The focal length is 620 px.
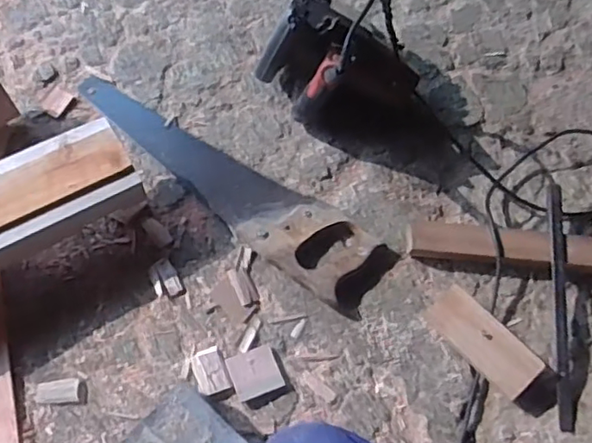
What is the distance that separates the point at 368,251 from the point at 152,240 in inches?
11.60

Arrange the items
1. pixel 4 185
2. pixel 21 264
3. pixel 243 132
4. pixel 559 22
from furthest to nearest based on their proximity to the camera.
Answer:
pixel 559 22 > pixel 243 132 > pixel 21 264 > pixel 4 185

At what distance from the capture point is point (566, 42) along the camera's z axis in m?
1.018

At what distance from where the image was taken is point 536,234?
0.833m

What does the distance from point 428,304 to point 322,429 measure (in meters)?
0.241

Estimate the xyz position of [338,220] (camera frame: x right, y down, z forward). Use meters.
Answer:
(0.058, -0.002, 0.837)

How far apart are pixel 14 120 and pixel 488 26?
0.765 metres

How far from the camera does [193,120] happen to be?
929 mm

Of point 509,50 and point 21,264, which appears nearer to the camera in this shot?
point 21,264

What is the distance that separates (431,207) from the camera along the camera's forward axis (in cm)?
88.3

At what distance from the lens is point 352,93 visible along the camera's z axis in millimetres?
879

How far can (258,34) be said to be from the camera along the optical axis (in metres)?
0.995

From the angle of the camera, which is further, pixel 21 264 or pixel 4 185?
pixel 21 264

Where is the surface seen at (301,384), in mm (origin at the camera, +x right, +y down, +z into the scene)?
(7, 205, 770)

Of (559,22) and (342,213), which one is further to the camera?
(559,22)

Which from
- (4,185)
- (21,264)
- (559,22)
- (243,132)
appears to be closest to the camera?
(4,185)

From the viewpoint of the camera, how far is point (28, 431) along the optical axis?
734mm

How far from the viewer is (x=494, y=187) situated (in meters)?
0.877

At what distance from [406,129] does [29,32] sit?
2.044 feet

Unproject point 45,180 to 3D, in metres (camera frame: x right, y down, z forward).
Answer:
(-0.310, -0.051, 0.761)

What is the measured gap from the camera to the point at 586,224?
0.885 metres

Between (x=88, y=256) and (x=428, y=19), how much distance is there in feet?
2.149

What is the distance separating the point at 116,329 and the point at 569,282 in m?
0.605
